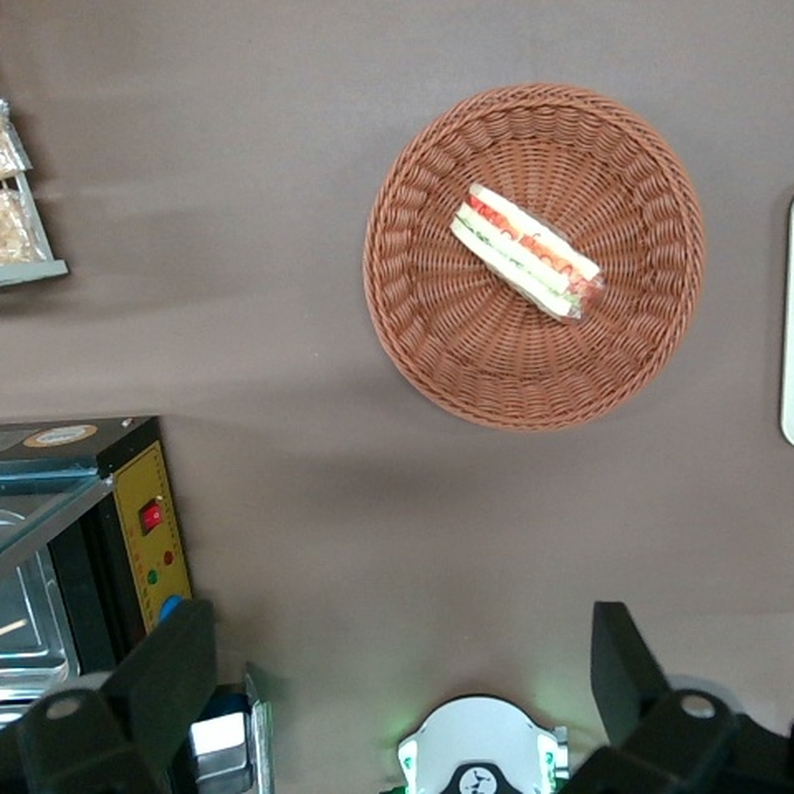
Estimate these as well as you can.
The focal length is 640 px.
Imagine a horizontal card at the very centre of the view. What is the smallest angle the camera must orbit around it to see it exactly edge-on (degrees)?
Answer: Roughly 73°
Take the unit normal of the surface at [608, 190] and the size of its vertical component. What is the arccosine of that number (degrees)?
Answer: Roughly 3°
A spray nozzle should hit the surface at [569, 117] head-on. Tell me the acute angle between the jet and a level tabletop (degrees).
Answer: Roughly 26°
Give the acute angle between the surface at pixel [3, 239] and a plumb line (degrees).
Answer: Roughly 75°
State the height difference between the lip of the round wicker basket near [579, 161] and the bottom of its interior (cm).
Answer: Roughly 5 centimeters
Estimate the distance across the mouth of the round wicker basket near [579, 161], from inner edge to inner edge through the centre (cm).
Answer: Roughly 27 centimeters
